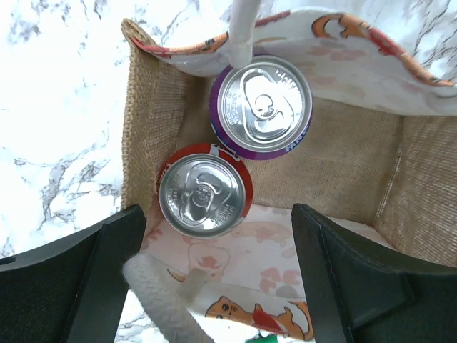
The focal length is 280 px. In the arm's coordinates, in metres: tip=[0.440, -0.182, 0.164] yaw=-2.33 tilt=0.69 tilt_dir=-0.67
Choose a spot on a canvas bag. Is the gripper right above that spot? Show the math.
Canvas bag: at (372, 167)
Spot straight below the gripper: (221, 197)
Error right in the image: about 0.140 m
Error up in the image: about 0.001 m
Image right, in the arm's axes = (cos(yaw), sin(yaw)) = (cos(-2.33), sin(-2.33)) = (-0.688, -0.725)
Image up, in the arm's axes = (-sin(yaw), cos(yaw)) = (0.725, -0.688)
Move = error right * image right + error up * image up = 0.140 * (-0.688, -0.725) + 0.001 * (0.725, -0.688) = (-0.096, -0.102) m
New position = tip + move = (0.440, -0.182) + (-0.096, -0.102) = (0.344, -0.284) m
Length of the move = sqrt((-0.096)^2 + (-0.102)^2) = 0.140 m
Lined up (within 0.02 m)? 0.140 >= 0.02, so no
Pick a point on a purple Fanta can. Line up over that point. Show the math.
Purple Fanta can: at (260, 101)
Spot straight below the gripper: (221, 197)
Error right in the image: about 0.023 m
Error up in the image: about 0.057 m
Image right, in the arm's axes = (cos(yaw), sin(yaw)) = (cos(-2.33), sin(-2.33)) = (-0.688, -0.725)
Image up, in the arm's axes = (-sin(yaw), cos(yaw)) = (0.725, -0.688)
Move = error right * image right + error up * image up = 0.023 * (-0.688, -0.725) + 0.057 * (0.725, -0.688) = (0.026, -0.056) m
New position = tip + move = (0.440, -0.182) + (0.026, -0.056) = (0.466, -0.238) m
Length of the move = sqrt(0.026^2 + (-0.056)^2) = 0.062 m
Lined up already (within 0.02 m)? 0.062 >= 0.02, so no
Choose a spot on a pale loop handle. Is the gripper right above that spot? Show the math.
Pale loop handle: at (243, 51)
Spot straight below the gripper: (221, 197)
Error right in the image: about 0.014 m
Error up in the image: about 0.078 m
Image right, in the arm's axes = (cos(yaw), sin(yaw)) = (cos(-2.33), sin(-2.33)) = (-0.688, -0.725)
Image up, in the arm's axes = (-sin(yaw), cos(yaw)) = (0.725, -0.688)
Move = error right * image right + error up * image up = 0.014 * (-0.688, -0.725) + 0.078 * (0.725, -0.688) = (0.047, -0.064) m
New position = tip + move = (0.440, -0.182) + (0.047, -0.064) = (0.487, -0.246) m
Length of the move = sqrt(0.047^2 + (-0.064)^2) = 0.079 m
Lined up (within 0.02 m)? 0.079 >= 0.02, so no
